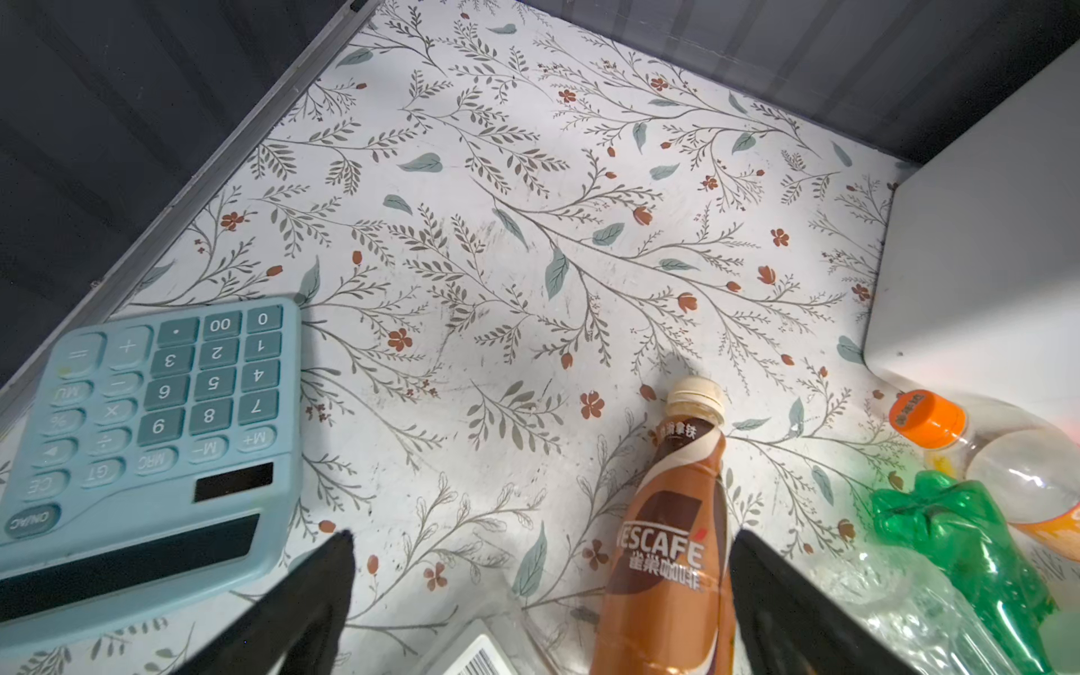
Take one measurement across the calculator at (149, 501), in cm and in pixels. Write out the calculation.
Actual size ≈ 14.6 cm
Endpoints: (147, 316), (151, 615)
Size in pixels = √((151 − 147)² + (615 − 316)²) = 299 px
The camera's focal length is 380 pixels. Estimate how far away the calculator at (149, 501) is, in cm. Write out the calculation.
Distance from the camera = focal length × actual size ÷ size in pixels = 380 × 14.6 ÷ 299 = 18.6 cm
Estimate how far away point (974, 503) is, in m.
0.200
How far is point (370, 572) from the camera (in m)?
0.196
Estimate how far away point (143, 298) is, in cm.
22.7
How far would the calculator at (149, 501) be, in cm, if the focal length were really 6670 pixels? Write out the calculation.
Distance from the camera = focal length × actual size ÷ size in pixels = 6670 × 14.6 ÷ 299 = 325.7 cm
